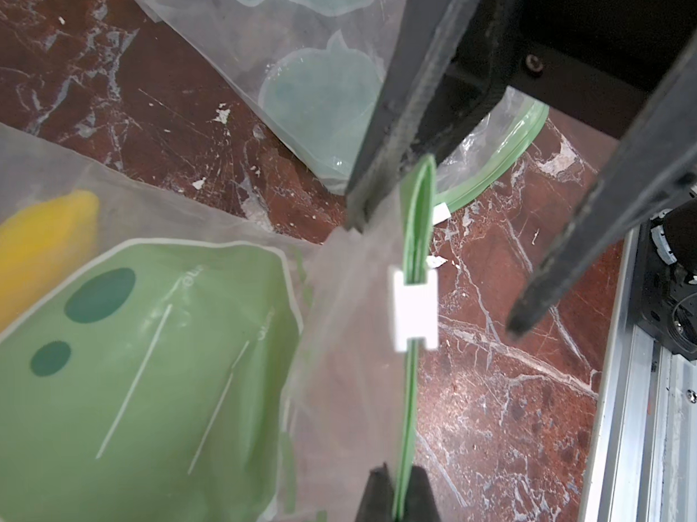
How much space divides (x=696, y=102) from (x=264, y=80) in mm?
252

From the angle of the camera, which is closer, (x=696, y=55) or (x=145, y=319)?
(x=696, y=55)

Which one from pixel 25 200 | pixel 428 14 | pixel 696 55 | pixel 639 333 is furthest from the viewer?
pixel 639 333

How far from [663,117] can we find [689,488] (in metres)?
0.310

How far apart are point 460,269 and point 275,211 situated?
12.7 centimetres

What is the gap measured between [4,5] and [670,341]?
48.8 centimetres

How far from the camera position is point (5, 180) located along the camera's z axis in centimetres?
20.3

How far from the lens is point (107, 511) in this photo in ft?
0.372

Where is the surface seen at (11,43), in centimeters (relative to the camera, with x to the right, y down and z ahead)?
(-17.7, -10.9, 23.2)

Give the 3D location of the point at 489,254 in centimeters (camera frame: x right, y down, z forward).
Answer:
(10.5, -0.4, 26.8)

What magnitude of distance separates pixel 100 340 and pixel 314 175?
0.159m

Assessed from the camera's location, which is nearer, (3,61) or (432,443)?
(432,443)

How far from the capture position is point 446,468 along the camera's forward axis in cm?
19.9

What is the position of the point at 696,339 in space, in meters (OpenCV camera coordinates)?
(0.287, 0.061, 0.273)

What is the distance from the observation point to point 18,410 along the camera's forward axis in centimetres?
11.1

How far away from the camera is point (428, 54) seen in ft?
0.249

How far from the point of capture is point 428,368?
0.220 metres

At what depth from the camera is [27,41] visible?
0.773 ft

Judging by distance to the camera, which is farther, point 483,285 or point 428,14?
point 483,285

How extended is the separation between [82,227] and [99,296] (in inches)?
2.26

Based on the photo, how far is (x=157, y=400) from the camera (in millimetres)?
123

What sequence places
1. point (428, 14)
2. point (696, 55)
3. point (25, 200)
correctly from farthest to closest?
point (25, 200)
point (428, 14)
point (696, 55)

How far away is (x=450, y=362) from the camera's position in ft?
0.739
